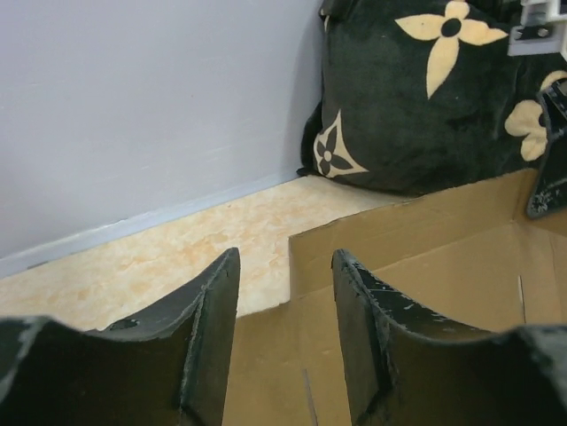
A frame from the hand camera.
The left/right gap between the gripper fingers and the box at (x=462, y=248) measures 6.2 inches right.
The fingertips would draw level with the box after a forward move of 3.9 inches.
